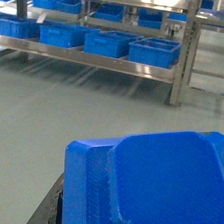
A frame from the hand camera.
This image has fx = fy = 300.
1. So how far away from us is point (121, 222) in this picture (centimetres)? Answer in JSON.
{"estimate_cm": 6.2}
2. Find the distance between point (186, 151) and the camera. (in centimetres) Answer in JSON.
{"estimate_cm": 7.2}
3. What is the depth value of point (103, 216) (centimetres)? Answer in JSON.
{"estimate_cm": 6.9}
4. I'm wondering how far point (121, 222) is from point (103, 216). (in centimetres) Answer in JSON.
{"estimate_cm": 0.8}
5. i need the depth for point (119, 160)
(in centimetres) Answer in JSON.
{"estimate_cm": 6.9}
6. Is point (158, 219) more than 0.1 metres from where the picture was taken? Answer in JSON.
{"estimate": false}
